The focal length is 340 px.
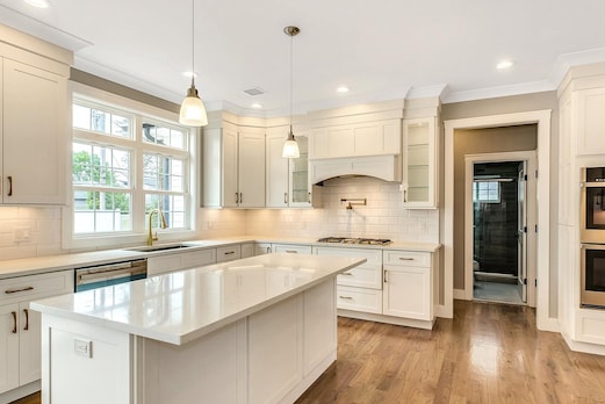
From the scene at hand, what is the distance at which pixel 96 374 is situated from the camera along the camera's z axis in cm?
141

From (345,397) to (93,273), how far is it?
218 centimetres

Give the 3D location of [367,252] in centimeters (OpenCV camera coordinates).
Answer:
(77, 59, 390)

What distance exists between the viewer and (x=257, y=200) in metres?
4.86

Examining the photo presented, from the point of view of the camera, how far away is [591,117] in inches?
115

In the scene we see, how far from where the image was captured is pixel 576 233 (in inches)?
119

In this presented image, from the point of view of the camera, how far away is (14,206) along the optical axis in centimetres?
279

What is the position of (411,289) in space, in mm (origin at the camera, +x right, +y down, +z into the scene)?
(1210, 969, 3648)

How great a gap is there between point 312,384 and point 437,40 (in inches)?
114

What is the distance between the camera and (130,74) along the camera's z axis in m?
3.59

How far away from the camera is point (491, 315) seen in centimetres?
411

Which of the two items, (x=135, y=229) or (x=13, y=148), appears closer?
(x=13, y=148)

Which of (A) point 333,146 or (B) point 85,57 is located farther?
(A) point 333,146

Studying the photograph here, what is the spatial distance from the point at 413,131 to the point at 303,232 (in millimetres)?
2090

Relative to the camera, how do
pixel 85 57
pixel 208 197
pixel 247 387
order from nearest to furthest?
1. pixel 247 387
2. pixel 85 57
3. pixel 208 197

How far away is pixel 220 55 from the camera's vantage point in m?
3.09

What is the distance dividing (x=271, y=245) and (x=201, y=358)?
2.94 m

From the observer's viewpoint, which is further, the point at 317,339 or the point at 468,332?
the point at 468,332

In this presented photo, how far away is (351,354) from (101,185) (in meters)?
3.01

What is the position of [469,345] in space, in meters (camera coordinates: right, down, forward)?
(1.64, 1.40, 3.20)

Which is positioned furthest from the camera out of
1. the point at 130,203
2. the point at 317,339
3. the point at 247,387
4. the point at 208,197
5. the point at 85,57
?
the point at 208,197

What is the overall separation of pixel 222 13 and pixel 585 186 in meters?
3.37

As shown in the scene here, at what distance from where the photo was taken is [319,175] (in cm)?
444
